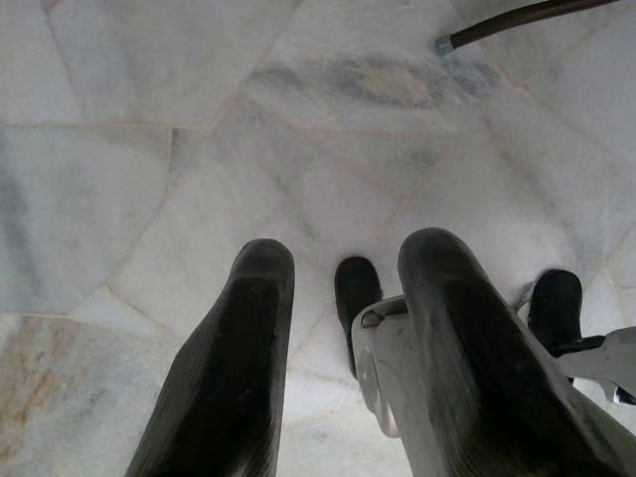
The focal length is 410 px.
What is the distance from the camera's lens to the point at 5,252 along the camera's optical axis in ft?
2.138

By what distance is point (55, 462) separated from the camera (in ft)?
2.131

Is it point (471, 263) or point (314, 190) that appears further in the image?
point (314, 190)

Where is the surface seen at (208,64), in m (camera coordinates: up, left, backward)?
(0.277, 0.181, -0.638)

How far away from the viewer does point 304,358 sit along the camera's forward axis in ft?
2.090

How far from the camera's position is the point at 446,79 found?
24.86 inches

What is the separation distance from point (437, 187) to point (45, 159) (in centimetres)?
63.4

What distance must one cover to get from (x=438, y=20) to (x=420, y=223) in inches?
12.59

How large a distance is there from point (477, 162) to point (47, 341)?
2.451 feet

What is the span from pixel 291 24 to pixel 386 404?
59.5 cm

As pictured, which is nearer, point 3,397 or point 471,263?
point 471,263

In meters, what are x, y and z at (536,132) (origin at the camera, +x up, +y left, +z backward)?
(0.166, -0.337, -0.631)

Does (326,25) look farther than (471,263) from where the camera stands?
Yes

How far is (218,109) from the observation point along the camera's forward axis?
2.099ft

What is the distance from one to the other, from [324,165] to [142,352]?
41.7 centimetres

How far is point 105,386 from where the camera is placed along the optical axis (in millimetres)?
645

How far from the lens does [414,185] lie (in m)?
0.635

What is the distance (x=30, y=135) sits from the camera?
0.651 meters

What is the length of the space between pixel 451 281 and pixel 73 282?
2.354 feet

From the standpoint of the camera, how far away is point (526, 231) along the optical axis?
632mm

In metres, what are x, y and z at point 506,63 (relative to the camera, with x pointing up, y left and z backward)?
(0.276, -0.289, -0.630)
